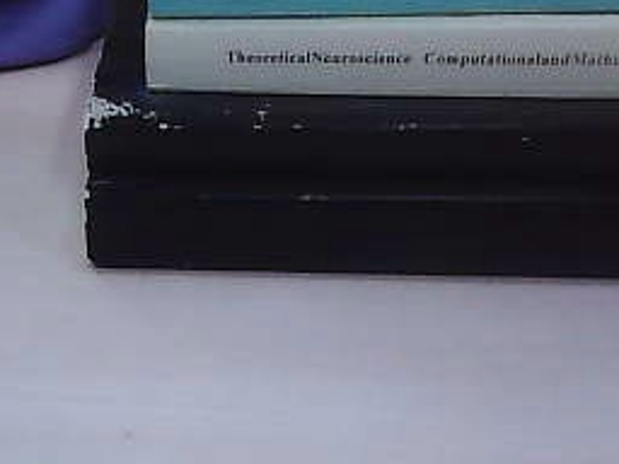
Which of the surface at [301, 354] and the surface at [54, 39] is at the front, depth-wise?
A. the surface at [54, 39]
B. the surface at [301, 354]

B. the surface at [301, 354]

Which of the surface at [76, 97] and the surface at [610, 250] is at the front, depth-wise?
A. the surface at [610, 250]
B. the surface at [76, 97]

A. the surface at [610, 250]

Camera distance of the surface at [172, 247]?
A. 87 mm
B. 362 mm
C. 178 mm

B. 362 mm

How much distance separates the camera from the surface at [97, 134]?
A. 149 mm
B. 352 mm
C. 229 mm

B. 352 mm

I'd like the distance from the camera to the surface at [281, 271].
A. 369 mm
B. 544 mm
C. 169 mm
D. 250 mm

A. 369 mm

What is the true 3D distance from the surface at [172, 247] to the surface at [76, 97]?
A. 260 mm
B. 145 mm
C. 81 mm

B. 145 mm

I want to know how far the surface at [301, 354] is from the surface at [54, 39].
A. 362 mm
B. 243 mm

B. 243 mm

